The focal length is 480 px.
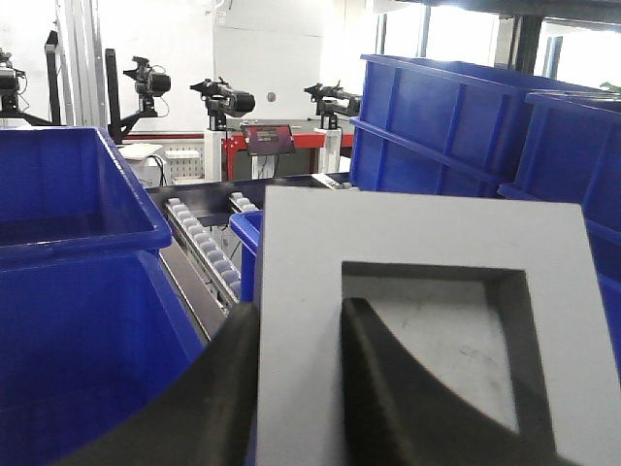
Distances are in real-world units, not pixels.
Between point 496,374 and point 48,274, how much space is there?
43.4cm

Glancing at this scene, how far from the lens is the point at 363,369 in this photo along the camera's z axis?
0.284ft

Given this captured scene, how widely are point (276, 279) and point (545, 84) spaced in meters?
1.190

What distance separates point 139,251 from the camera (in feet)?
1.599

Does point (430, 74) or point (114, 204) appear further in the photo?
point (430, 74)

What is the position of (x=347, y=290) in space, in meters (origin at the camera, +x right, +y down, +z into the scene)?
(0.012, 0.020, 0.119)

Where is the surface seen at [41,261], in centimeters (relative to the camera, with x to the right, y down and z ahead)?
(-24.1, 4.6, 44.6)

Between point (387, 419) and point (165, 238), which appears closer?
point (387, 419)

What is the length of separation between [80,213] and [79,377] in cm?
45.7

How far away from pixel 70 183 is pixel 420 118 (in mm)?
718

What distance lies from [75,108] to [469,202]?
1304 mm

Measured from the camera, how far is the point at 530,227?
0.124m

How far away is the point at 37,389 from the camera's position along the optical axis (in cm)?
49.0

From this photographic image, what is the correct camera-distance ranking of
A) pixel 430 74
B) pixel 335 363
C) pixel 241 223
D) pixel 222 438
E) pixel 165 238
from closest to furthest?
pixel 222 438 < pixel 335 363 < pixel 165 238 < pixel 241 223 < pixel 430 74

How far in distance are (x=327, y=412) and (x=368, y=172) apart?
3.775ft

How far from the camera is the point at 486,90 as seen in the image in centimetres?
89.0

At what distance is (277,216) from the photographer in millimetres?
114

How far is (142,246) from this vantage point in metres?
0.492

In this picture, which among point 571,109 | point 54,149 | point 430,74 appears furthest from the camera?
point 430,74

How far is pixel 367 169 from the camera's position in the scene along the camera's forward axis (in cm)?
123.2

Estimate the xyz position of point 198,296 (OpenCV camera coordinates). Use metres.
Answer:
(-0.138, 0.113, 0.643)

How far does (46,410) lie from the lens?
0.488m

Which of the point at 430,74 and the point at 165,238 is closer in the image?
the point at 165,238
